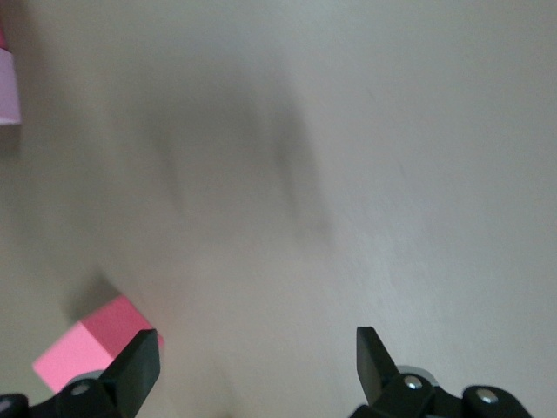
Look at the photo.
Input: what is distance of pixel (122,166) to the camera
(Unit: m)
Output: Somewhere near 0.300m.
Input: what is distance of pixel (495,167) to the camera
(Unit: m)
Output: Somewhere near 0.269m.
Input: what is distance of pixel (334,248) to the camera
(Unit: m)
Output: Somewhere near 0.288m.
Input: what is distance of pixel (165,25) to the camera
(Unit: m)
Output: Somewhere near 0.283m.
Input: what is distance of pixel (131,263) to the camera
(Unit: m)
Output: Somewhere near 0.308m.
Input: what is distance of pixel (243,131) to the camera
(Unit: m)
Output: Somewhere near 0.286m.
